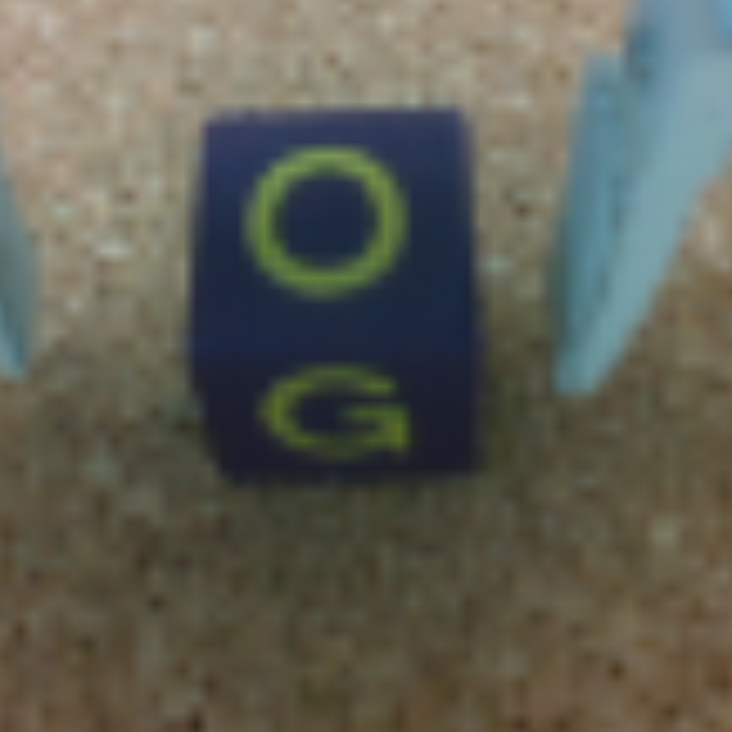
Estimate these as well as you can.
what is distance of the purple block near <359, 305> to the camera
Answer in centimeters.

17 centimeters

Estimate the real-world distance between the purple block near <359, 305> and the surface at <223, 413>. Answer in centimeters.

2 centimeters

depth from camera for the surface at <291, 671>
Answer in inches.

7 inches

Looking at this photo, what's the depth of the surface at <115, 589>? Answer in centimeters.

18 centimeters

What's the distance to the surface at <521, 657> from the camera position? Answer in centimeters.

18 centimeters

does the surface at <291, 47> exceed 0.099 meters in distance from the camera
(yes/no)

yes

